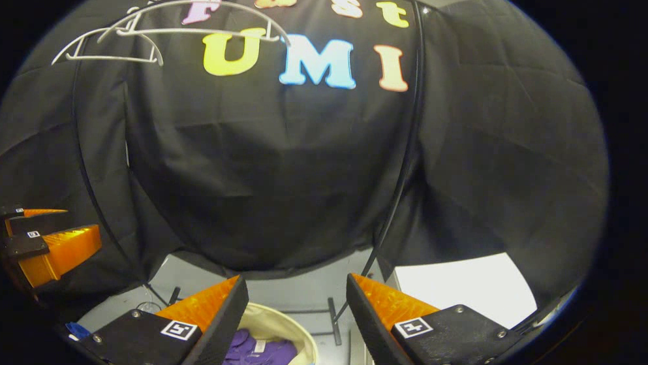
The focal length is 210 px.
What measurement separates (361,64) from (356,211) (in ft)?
2.967

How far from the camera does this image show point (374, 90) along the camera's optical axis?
0.929 metres

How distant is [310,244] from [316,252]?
8.7 cm

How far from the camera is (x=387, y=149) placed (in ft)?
3.582

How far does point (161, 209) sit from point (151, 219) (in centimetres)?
9.9

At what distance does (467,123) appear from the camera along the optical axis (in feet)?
2.466

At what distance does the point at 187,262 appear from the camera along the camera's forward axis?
1.040m

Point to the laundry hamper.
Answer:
[305,350]

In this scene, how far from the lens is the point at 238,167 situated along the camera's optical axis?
89.6 cm

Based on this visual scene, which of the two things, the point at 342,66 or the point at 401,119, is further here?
the point at 401,119

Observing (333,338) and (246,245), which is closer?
(333,338)

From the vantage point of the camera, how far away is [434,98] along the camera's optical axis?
911 mm

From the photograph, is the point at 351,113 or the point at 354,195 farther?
the point at 354,195

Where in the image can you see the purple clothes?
(259, 355)

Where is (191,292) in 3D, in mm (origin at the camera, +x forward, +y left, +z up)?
(850, 718, -709)

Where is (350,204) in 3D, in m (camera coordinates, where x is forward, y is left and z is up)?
(1.158, -0.147, -0.139)

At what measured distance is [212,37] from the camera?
26.94 inches

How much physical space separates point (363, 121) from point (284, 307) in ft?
3.807

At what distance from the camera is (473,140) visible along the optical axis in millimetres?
735
